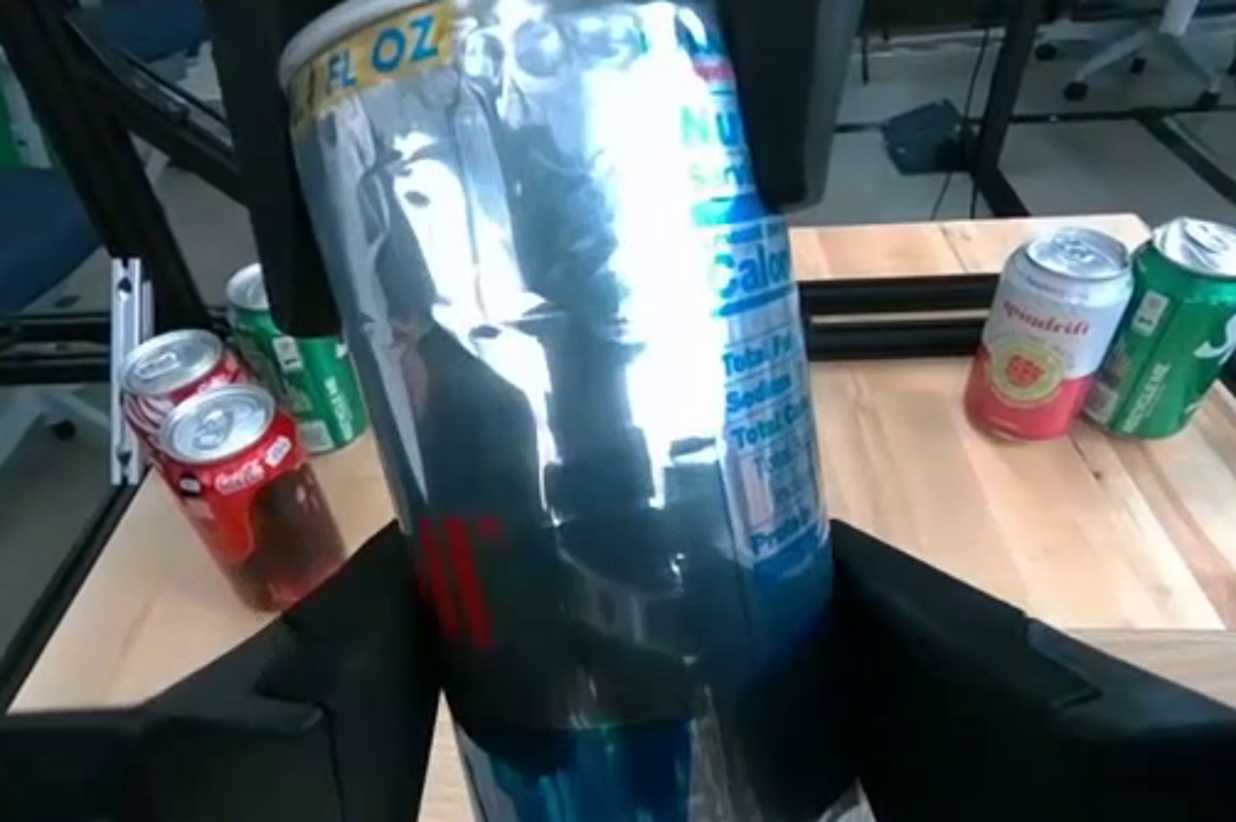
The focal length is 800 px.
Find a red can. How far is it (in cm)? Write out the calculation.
Location: (180, 363)
Edges: (126, 419), (220, 339)
Apparent span = √((220 − 126)² + (419 − 339)²) = 123 px
Actual span ≈ 6.4 cm
Distance from the camera = focal length × actual span ÷ apparent span = 800 × 6.4 ÷ 123 = 41.6 cm
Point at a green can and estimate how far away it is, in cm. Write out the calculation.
Location: (1200, 264)
Edges: (1147, 435), (1215, 225)
Apparent span = √((1215 − 1147)² + (435 − 225)²) = 221 px
Actual span ≈ 12.6 cm
Distance from the camera = focal length × actual span ÷ apparent span = 800 × 12.6 ÷ 221 = 45.6 cm
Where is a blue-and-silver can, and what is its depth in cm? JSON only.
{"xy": [560, 254], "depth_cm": 7.0}
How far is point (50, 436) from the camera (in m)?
1.859
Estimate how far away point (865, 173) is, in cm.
258.6
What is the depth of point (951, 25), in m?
3.165
